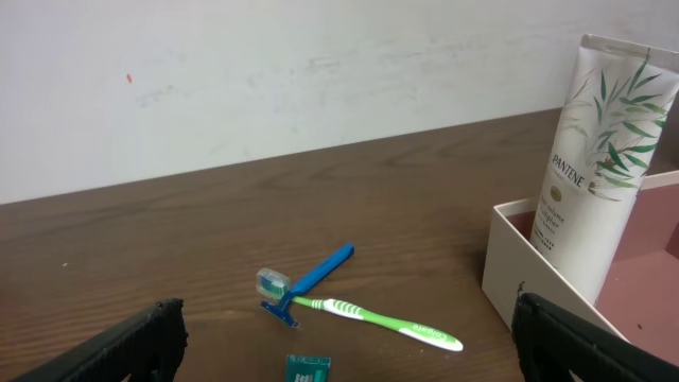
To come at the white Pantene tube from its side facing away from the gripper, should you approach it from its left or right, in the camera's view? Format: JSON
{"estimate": "right"}
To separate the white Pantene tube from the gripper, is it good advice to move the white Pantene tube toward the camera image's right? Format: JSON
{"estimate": "yes"}
